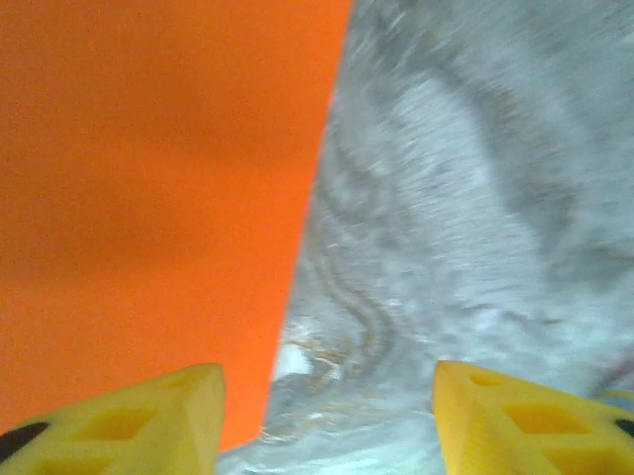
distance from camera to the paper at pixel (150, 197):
122 mm.
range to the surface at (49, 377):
116 mm.
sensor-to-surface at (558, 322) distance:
283 mm.
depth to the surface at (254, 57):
118 mm.
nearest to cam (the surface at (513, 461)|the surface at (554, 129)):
The surface at (513, 461).
